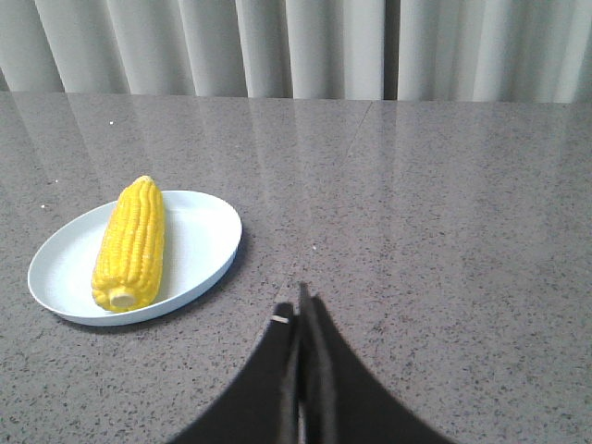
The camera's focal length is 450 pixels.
The span of the corn at (131, 240) from edge to edge is five centimetres.
Along the camera's viewing axis, the plate at (199, 231) is forty-five centimetres out.
Measured point to point, the corn at (131, 240) and the plate at (199, 231) are nine centimetres apart.
